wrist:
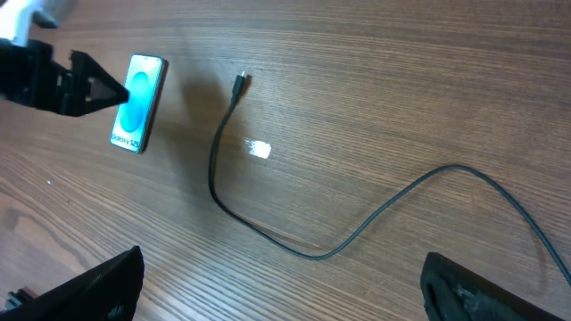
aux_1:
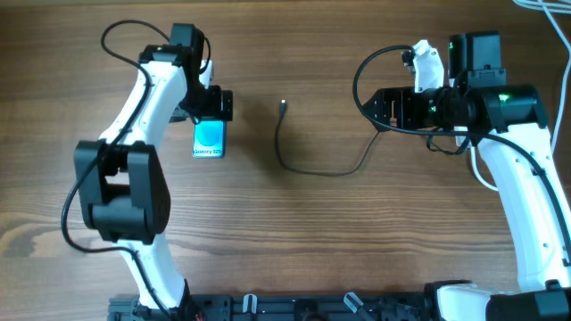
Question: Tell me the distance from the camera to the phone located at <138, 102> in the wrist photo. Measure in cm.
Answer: 42.9

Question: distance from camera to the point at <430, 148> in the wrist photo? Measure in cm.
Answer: 28.3

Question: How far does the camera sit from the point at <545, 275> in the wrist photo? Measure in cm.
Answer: 24.1

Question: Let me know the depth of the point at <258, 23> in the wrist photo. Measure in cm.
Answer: 37.2

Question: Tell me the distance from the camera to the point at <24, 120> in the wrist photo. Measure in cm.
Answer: 55.8

